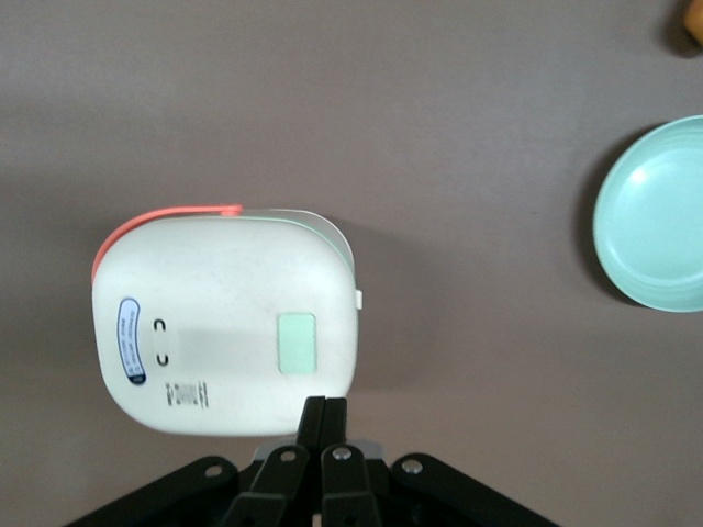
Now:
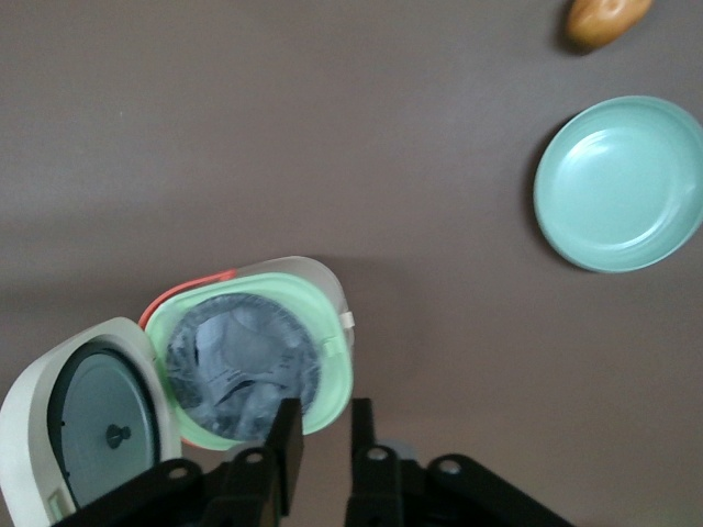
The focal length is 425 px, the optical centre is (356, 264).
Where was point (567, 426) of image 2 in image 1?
[558, 464]
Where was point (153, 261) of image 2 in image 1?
[134, 180]
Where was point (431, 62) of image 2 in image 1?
[517, 21]
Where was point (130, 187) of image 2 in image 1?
[125, 83]
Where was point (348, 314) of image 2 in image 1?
[360, 292]
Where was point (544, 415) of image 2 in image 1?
[537, 447]
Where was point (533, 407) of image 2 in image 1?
[528, 437]
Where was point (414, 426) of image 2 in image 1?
[395, 432]
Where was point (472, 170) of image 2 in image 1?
[531, 160]
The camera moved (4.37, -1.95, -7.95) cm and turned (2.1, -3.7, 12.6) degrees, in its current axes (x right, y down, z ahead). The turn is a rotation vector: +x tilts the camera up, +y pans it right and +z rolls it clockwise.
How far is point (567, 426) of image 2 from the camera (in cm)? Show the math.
Match in image 1: (558, 464)
Lens distortion: small
With the camera's turn undone = (558, 464) rotated by (-2.1, 3.7, -12.6) degrees = (640, 436)
Disparity in x = 640 - 567 = 73 px
Pixels from centre = 640 - 356 = 284 px
Depth = (focal length * move right - pixels from centre * move ahead) / disparity = (425 * 4.37 - 284 * (-7.95)) / 73 = (1857.25 - (-2257.8)) / 73 = 4115.05 / 73 = 56.4 cm
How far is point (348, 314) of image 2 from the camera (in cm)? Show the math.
Match in image 1: (360, 292)
Lens distortion: small
With the camera's turn undone = (360, 292) rotated by (-2.1, 3.7, -12.6) degrees = (395, 303)
Disparity in x = 395 - 348 = 47 px
Pixels from centre = 395 - 356 = 39 px
Depth = (focal length * move right - pixels from centre * move ahead) / disparity = (425 * 4.37 - 39 * (-7.95)) / 47 = (1857.25 - (-310.05)) / 47 = 2167.3 / 47 = 46.1 cm
